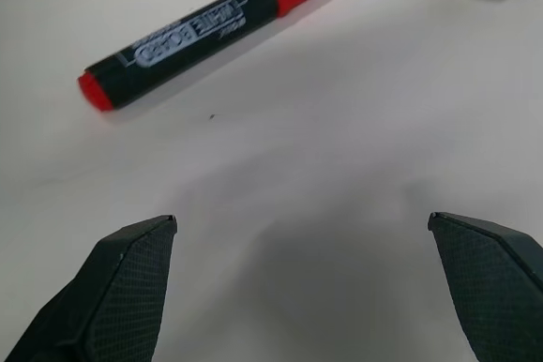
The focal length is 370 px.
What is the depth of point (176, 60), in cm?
14.7
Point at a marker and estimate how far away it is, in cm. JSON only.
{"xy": [199, 33], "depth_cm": 14.9}
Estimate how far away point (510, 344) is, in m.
0.068
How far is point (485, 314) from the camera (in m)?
0.076
